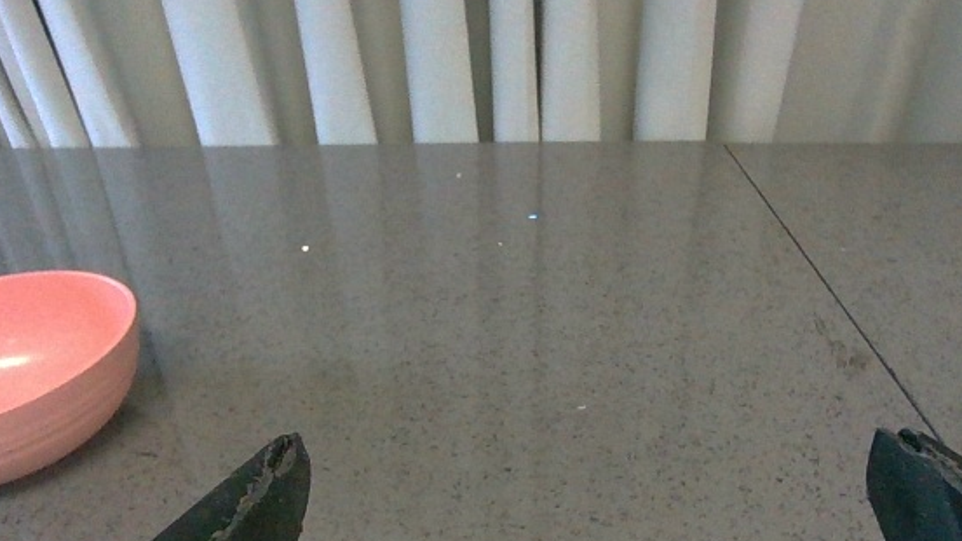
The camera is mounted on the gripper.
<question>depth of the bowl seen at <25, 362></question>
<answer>38.0 cm</answer>
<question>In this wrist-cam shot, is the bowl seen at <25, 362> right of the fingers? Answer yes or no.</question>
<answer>no</answer>
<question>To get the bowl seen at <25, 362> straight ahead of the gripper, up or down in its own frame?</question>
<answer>down</answer>
